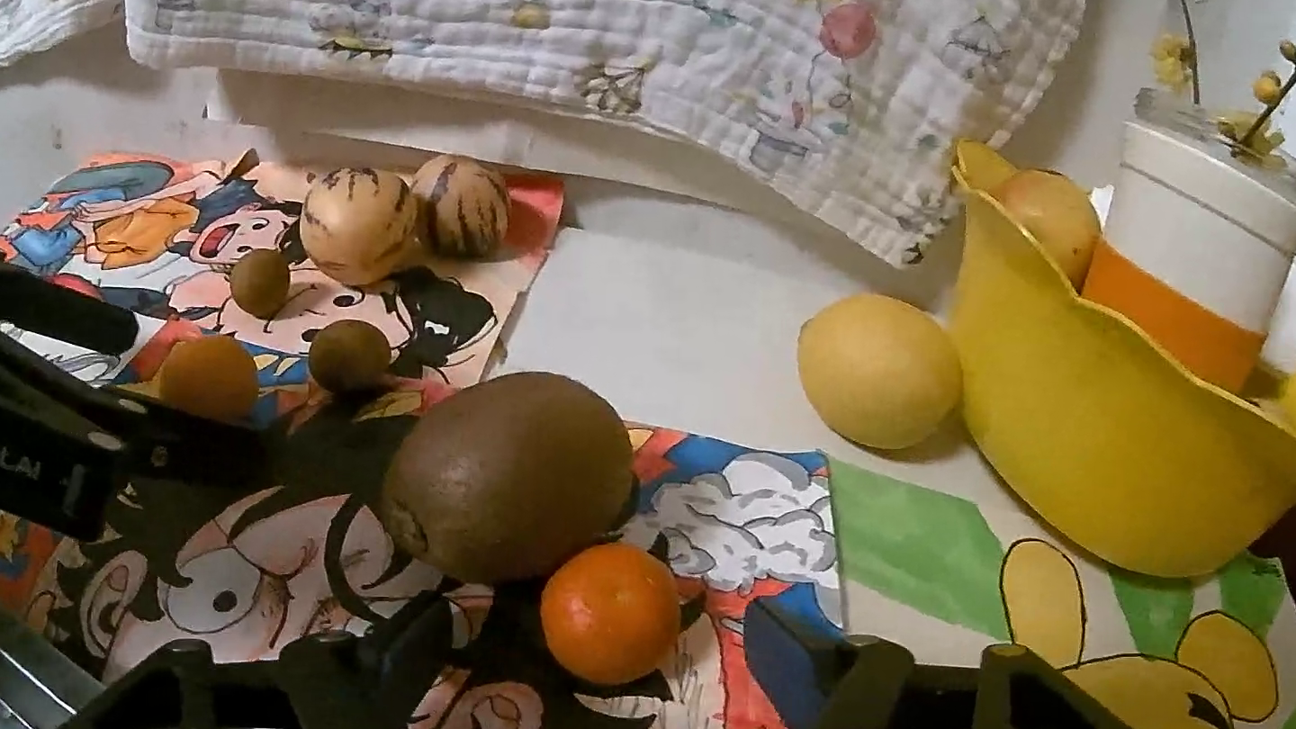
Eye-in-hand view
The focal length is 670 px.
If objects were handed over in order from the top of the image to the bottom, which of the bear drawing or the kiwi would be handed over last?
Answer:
The bear drawing
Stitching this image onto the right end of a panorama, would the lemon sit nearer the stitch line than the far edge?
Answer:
No
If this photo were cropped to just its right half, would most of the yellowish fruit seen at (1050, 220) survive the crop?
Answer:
Yes
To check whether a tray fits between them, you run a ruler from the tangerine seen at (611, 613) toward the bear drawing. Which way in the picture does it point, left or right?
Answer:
Right
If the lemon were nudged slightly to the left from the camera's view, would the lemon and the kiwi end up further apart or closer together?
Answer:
Closer together
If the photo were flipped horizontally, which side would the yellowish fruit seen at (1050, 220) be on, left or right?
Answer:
Left
